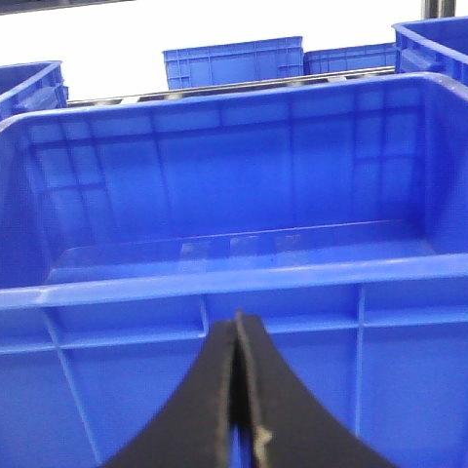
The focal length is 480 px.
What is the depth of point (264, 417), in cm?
7.4
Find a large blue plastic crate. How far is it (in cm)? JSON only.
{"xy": [270, 58], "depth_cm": 138.9}
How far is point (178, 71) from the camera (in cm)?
140.3
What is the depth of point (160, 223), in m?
0.528
